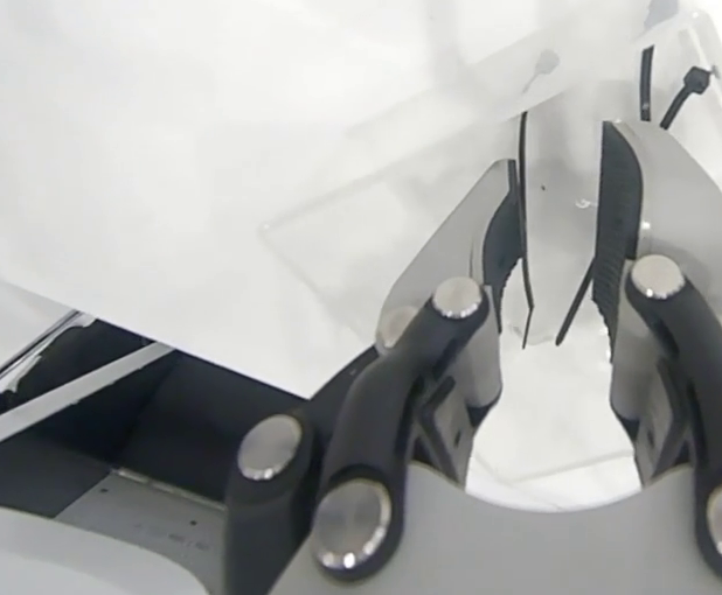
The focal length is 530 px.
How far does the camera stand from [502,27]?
0.103 meters

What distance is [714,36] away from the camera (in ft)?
0.277

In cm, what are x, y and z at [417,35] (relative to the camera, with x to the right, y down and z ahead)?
(1.0, -5.8, 11.2)

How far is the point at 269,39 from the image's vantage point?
128 millimetres

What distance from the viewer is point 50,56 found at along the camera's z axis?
156 millimetres

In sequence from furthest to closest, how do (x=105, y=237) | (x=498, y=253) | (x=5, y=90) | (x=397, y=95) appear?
1. (x=105, y=237)
2. (x=5, y=90)
3. (x=397, y=95)
4. (x=498, y=253)

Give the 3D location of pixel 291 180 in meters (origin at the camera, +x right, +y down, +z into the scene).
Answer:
(-0.018, -0.032, 0.155)

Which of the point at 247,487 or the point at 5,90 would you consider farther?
the point at 5,90

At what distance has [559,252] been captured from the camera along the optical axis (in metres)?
0.137

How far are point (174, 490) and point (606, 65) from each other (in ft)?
1.819

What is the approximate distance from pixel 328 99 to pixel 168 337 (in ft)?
0.388

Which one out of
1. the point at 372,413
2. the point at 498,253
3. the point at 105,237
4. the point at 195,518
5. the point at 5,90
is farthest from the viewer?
the point at 195,518

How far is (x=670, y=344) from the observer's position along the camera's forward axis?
0.229 feet

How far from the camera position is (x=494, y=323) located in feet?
0.284

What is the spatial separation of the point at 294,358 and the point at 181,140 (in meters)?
0.083

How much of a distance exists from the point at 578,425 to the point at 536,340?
0.041 meters

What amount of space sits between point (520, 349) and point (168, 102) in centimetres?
11.9

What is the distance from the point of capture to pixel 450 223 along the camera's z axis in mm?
101

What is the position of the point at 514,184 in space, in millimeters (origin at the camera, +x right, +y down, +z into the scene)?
(30, -22, 103)

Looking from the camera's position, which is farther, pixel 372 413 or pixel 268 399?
pixel 268 399

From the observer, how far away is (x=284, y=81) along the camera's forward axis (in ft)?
0.441

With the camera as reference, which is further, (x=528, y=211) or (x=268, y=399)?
(x=268, y=399)

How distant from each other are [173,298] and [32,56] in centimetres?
8.0
